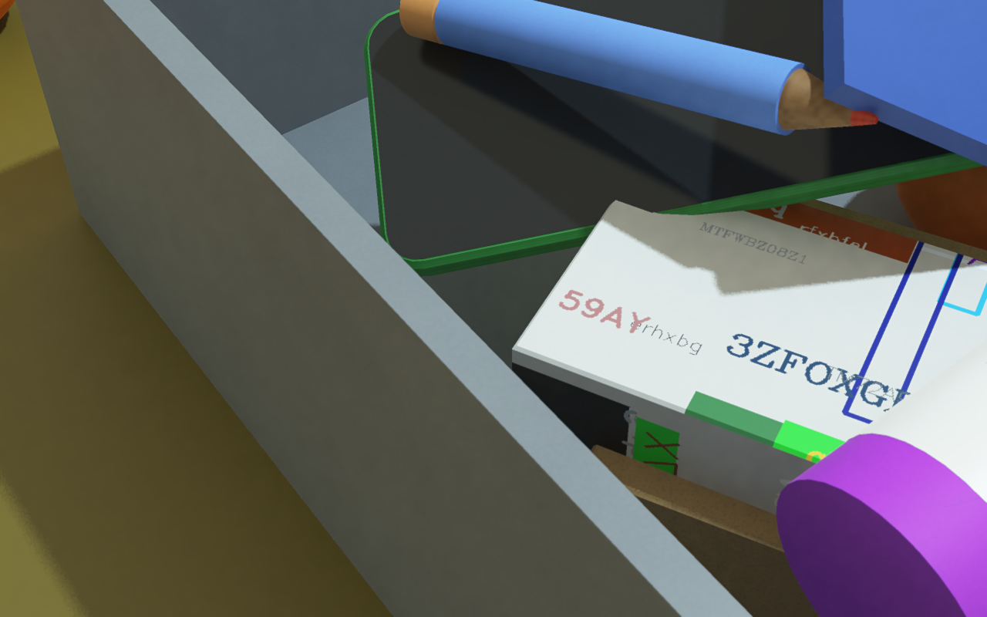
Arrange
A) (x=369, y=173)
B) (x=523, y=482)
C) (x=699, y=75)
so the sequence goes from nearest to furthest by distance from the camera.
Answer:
(x=523, y=482) < (x=699, y=75) < (x=369, y=173)

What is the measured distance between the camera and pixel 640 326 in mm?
322

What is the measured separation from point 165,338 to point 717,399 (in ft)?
0.582

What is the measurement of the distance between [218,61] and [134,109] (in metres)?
0.101

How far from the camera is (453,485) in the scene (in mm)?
269

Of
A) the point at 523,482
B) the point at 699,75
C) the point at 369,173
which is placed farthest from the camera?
the point at 369,173

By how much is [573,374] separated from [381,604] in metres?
0.082

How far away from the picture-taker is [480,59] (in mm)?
374

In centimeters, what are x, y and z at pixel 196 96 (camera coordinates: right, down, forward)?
(-6.1, -4.4, 29.6)

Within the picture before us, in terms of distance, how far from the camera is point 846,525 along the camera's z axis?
0.806ft

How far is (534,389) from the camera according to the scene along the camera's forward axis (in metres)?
0.325

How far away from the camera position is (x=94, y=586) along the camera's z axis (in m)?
0.356

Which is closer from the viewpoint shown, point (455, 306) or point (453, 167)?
point (453, 167)

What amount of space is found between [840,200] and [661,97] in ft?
0.447

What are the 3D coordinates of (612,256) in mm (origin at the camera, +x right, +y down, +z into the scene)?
(28, -12, 338)

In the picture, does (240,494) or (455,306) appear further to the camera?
(455,306)

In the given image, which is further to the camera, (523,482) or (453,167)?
(453,167)

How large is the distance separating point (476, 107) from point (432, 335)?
0.435ft

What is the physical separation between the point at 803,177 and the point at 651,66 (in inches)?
1.88

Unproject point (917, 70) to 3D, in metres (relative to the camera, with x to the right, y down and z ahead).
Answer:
(0.091, -0.051, 0.308)

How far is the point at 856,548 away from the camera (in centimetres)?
24.7

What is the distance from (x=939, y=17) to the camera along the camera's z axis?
1.045ft

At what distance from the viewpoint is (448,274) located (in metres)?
0.425
